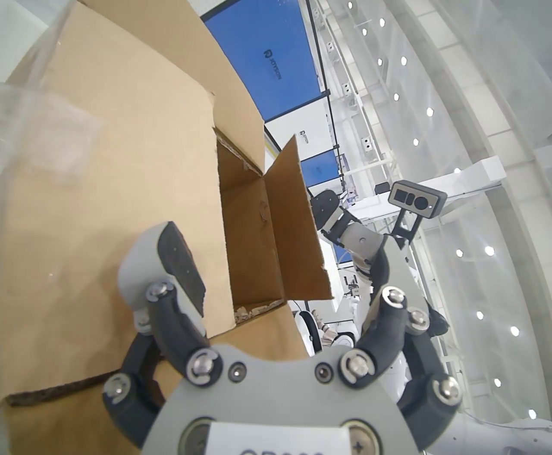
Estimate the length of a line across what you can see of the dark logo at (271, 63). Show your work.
Actual size ≈ 33.7 cm
Edge pixels: (266, 50), (278, 79)
Apparent size = √((278 − 266)² + (79 − 50)²) = 31 px
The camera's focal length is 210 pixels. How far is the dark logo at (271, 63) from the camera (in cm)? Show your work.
Distance from the camera = focal length × actual size / apparent size = 210 × 33.7 / 31 = 228.3 cm
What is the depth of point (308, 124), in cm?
332.4
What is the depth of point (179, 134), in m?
0.179
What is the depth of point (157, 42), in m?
0.175
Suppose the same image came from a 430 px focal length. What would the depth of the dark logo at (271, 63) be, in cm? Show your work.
Distance from the camera = focal length × actual size / apparent size = 430 × 33.7 / 31 = 467.5 cm
